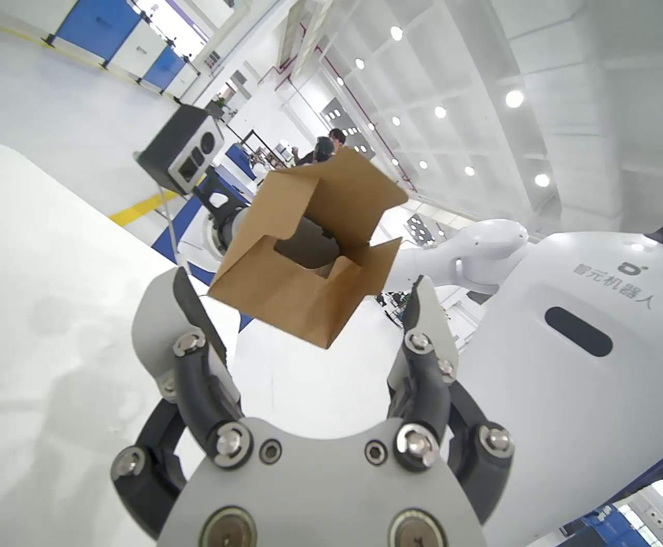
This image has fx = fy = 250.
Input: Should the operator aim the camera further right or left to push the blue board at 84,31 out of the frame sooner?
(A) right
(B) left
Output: (A) right
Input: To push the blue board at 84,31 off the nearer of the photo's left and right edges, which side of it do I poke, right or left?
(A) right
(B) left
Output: (A) right
